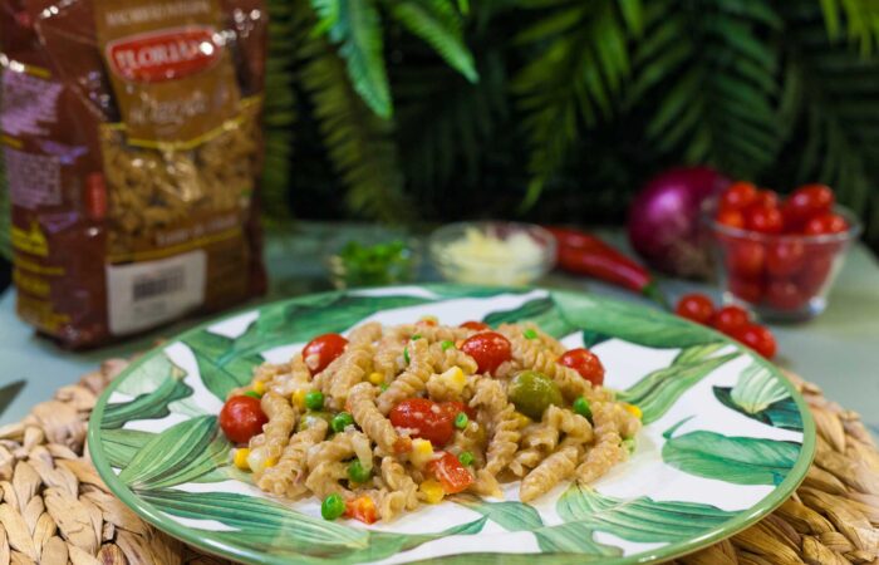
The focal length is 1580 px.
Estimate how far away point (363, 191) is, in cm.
106.3
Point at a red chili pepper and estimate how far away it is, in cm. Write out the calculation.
Pixel: (602, 263)
Endpoints: (548, 229), (666, 304)
Span in pixels = √((666 − 548)² + (304 − 229)²) = 140 px
Real span ≈ 9.1 cm
Depth = focal length × real span / span in pixels = 1580 × 9.1 / 140 = 102.7 cm
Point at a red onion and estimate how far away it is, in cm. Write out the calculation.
Pixel: (674, 220)
Endpoints: (663, 271), (684, 167)
Span in pixels = √((684 − 663)² + (271 − 167)²) = 106 px
Real span ≈ 6.9 cm
Depth = focal length × real span / span in pixels = 1580 × 6.9 / 106 = 102.8 cm
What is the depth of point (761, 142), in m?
1.093
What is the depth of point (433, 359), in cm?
75.9
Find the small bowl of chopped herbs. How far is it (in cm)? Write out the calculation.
Pixel: (373, 260)
Endpoints: (327, 266), (420, 255)
Span in pixels = √((420 − 327)² + (266 − 255)²) = 94 px
Real span ≈ 5.8 cm
Depth = focal length × real span / span in pixels = 1580 × 5.8 / 94 = 97.5 cm
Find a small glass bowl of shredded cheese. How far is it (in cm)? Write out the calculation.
Pixel: (492, 252)
Endpoints: (430, 251), (554, 254)
Span in pixels = √((554 − 430)² + (254 − 251)²) = 124 px
Real span ≈ 7.8 cm
Depth = focal length × real span / span in pixels = 1580 × 7.8 / 124 = 99.4 cm
